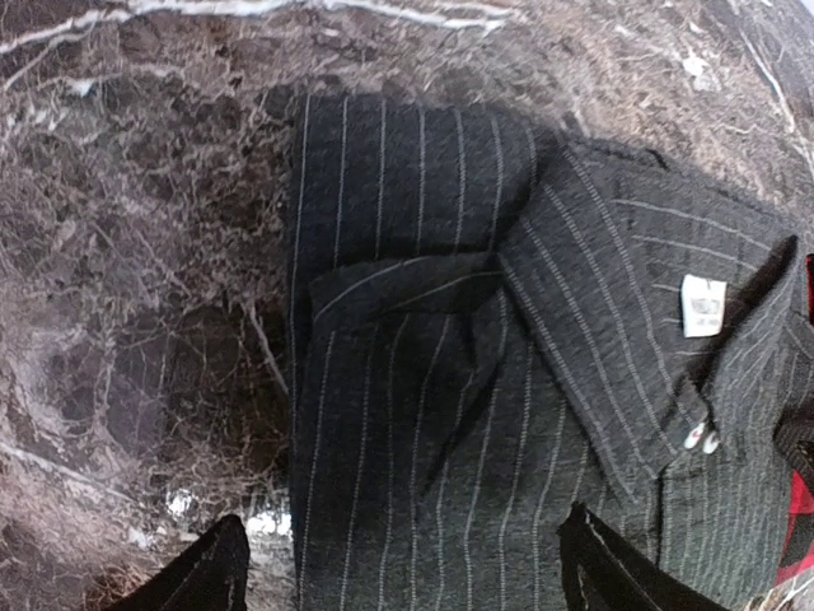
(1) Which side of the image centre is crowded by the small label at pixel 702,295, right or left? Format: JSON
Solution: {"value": "right"}
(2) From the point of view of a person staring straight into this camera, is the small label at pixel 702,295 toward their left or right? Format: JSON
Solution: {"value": "left"}
